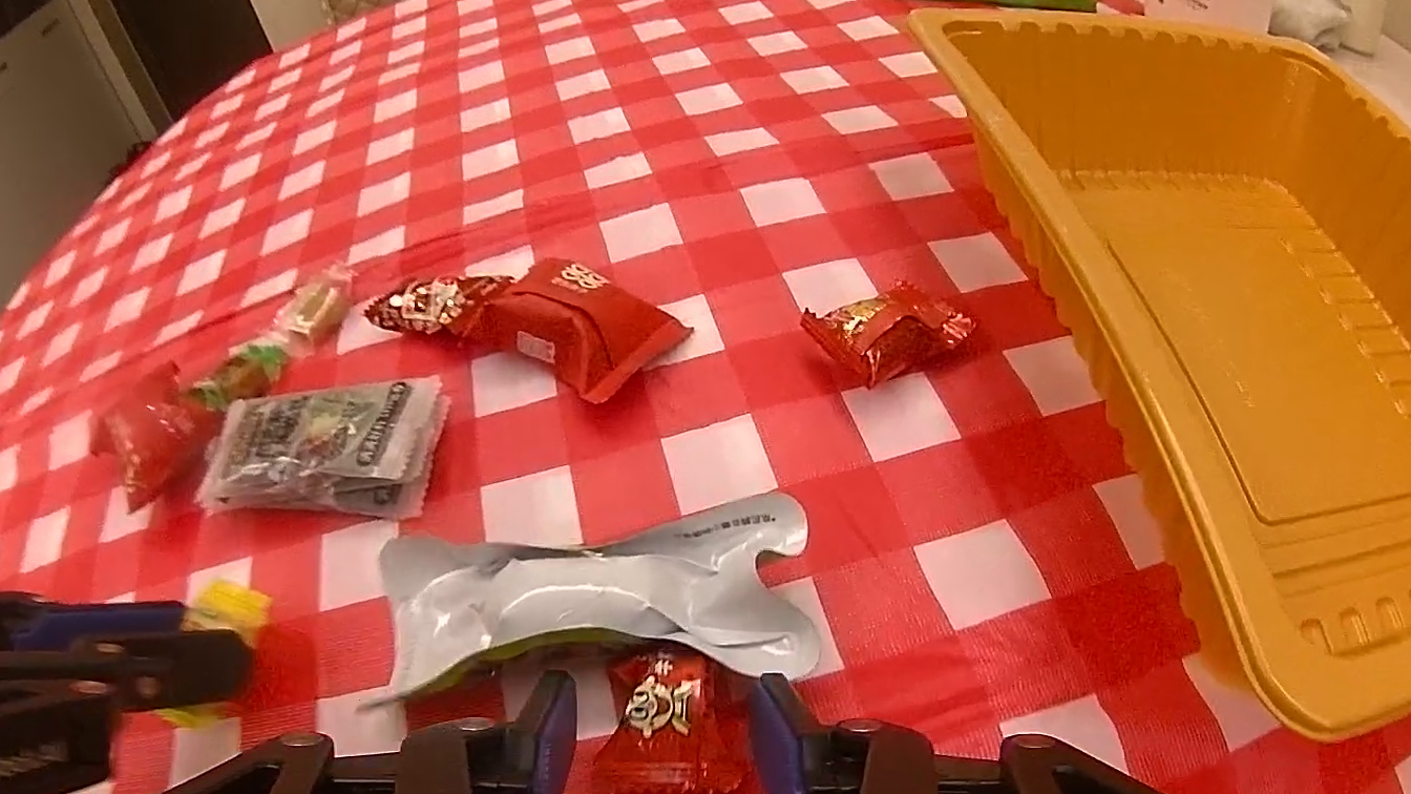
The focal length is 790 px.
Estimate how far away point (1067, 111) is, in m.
0.254
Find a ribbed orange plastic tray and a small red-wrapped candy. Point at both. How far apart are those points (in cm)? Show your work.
Ribbed orange plastic tray: at (1278, 286), depth ≈ 22.2 cm
Small red-wrapped candy: at (881, 337), depth ≈ 21.4 cm
Difference across the image ≈ 17.6 cm
Depth difference = 22.2 - 21.4 = 0.8 cm
Distance = √(difference across the image² + depth difference²) = √(17.6² + 0.8²) = 17.6 cm
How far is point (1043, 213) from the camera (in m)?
0.167
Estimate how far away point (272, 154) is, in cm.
41.7
